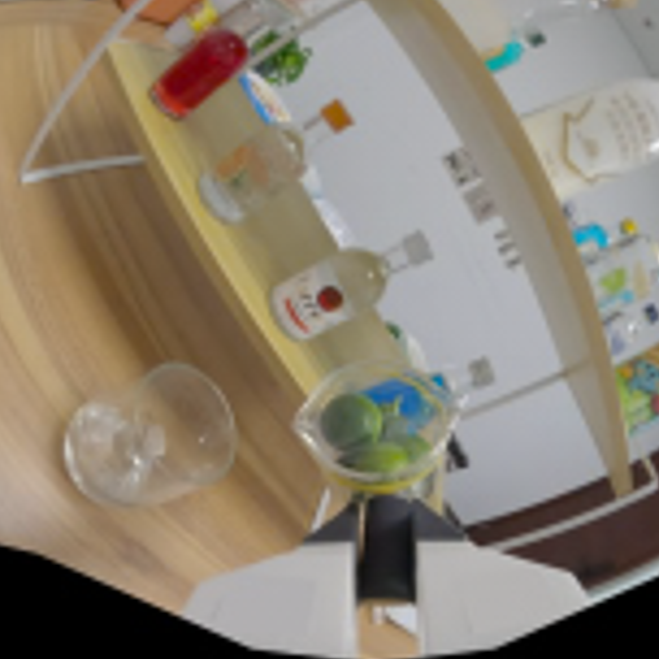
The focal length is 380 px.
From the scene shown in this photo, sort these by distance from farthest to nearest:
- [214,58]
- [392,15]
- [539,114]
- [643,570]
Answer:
1. [643,570]
2. [392,15]
3. [214,58]
4. [539,114]

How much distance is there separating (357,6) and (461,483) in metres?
3.167

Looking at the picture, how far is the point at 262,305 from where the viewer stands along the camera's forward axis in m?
0.224

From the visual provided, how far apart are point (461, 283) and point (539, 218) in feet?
6.317

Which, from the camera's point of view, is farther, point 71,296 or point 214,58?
point 71,296

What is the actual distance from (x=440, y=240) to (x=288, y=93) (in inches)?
46.30

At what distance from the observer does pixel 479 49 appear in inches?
5.90

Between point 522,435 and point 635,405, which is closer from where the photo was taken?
point 635,405

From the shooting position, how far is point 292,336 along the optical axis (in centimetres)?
23.1

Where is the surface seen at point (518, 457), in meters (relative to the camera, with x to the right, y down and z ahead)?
(1.319, 0.928, 2.352)

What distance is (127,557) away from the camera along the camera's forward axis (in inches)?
8.26

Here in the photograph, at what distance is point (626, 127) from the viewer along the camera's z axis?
0.127 metres

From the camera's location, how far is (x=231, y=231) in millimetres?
226

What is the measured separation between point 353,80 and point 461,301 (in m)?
1.357

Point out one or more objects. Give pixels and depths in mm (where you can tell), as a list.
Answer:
- empty clear glass [149,444]
- red-dot label [322,296]: 211 mm
- small clear cup [379,427]
- wooden table [19,249]
- white wire-and-wood shelf [431,75]

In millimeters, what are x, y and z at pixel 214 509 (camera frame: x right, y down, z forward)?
(-107, 161, 304)

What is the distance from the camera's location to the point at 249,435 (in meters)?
0.387

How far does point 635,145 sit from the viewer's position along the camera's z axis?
0.130 meters
